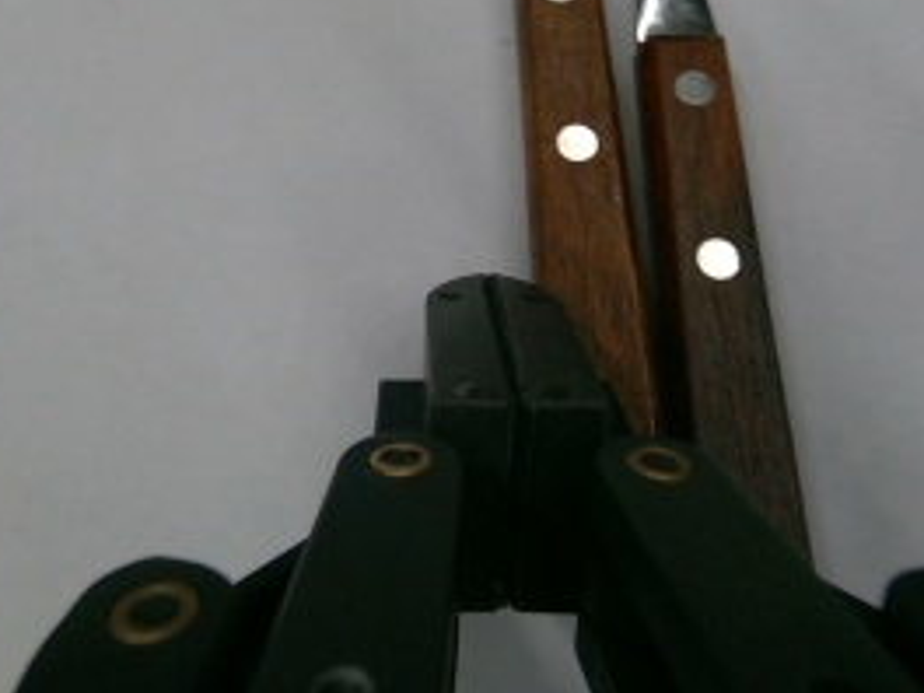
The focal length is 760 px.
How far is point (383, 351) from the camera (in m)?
0.112
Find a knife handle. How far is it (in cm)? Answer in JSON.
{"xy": [579, 159], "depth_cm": 10.9}
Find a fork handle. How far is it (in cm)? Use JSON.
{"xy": [715, 229], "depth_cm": 10.7}
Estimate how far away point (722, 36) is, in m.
0.117
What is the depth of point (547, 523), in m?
0.073
